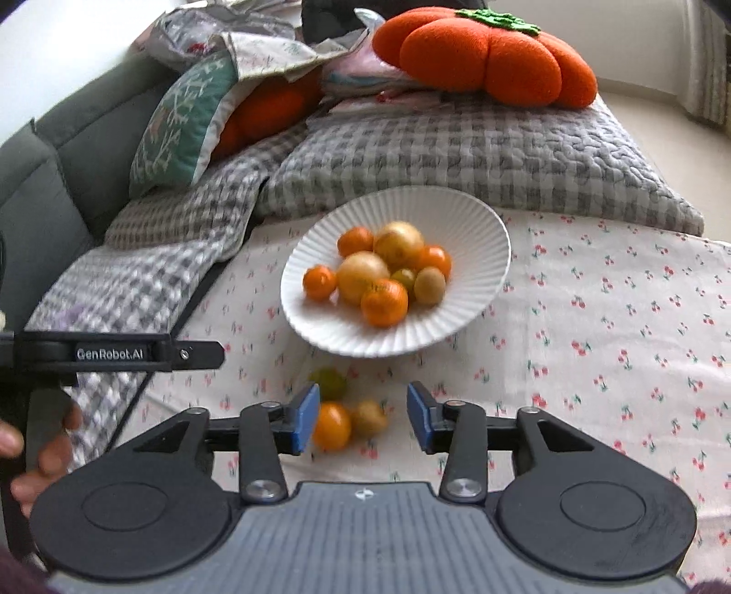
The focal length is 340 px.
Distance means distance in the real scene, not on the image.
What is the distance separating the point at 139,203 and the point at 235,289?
1.586 feet

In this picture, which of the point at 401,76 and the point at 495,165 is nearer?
the point at 495,165

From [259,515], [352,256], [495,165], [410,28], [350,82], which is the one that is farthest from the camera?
[350,82]

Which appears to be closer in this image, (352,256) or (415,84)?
(352,256)

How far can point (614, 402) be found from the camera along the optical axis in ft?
0.64

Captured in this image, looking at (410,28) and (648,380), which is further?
(410,28)

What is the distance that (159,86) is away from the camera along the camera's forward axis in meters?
0.69

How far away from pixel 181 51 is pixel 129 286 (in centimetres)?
72.9

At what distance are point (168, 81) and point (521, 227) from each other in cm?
101.8

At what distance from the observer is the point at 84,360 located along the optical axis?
0.375 ft

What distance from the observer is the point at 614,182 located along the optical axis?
27.7 centimetres

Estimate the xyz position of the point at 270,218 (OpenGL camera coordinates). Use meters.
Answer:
(-0.138, 0.136, -0.479)

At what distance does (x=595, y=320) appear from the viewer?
0.785ft

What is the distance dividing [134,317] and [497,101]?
582 millimetres

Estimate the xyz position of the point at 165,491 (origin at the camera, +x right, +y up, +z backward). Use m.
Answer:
(-0.038, -0.034, -0.050)

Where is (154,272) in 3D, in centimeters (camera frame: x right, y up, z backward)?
(-28.2, 5.2, -39.6)

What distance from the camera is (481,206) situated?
0.982 ft

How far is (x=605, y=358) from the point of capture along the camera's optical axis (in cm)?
21.7

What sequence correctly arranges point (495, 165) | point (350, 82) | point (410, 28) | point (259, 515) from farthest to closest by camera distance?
point (350, 82) > point (410, 28) > point (495, 165) > point (259, 515)

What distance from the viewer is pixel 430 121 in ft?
1.34

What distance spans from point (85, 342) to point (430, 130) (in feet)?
1.39

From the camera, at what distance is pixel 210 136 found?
0.47 metres

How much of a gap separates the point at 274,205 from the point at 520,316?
35.1 cm
